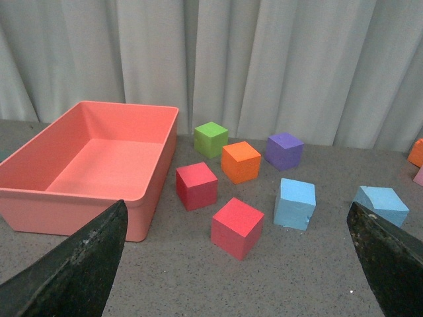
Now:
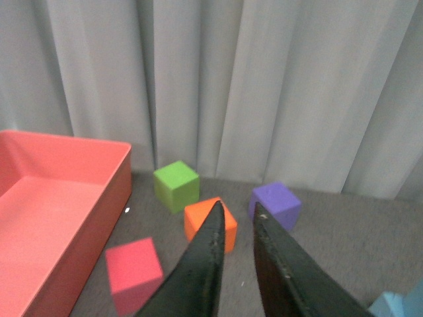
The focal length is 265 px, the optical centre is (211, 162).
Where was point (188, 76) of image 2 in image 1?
[219, 56]
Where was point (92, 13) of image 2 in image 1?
[154, 12]
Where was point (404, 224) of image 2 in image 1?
[379, 163]
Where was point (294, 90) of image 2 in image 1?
[295, 64]
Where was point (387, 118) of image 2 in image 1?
[362, 84]
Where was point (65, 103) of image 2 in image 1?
[123, 80]
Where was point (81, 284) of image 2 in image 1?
[158, 195]
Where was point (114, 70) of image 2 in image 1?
[165, 53]
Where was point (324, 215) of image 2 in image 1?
[320, 158]
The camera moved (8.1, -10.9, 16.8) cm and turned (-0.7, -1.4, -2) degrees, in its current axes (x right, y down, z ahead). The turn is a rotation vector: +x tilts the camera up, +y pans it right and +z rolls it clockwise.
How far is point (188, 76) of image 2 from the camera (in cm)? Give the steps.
Match in image 1: (219, 56)
Lens distortion: small
Without the rotation = (219, 56) rotated by (0.7, 1.4, 2) degrees = (229, 53)
Disparity in x = 229 - 188 = 41 px
Pixels from centre = 229 - 211 = 18 px
Depth = (focal length · move right - pixels from centre · move ahead) / disparity = (265 · 8.1 - 18 · 16.8) / 41 = (2146.5 - 302.4) / 41 = 1844.1 / 41 = 45.0 cm
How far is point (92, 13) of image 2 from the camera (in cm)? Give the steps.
Match in image 1: (154, 12)
Lens distortion: small
Without the rotation = (154, 12) rotated by (0.7, 1.4, 2) degrees = (166, 7)
Disparity in x = 166 - 92 = 74 px
Pixels from centre = 166 - 211 = -45 px
Depth = (focal length · move right - pixels from centre · move ahead) / disparity = (265 · 8.1 - (-45) · 16.8) / 74 = (2146.5 - (-756)) / 74 = 2902.5 / 74 = 39.2 cm
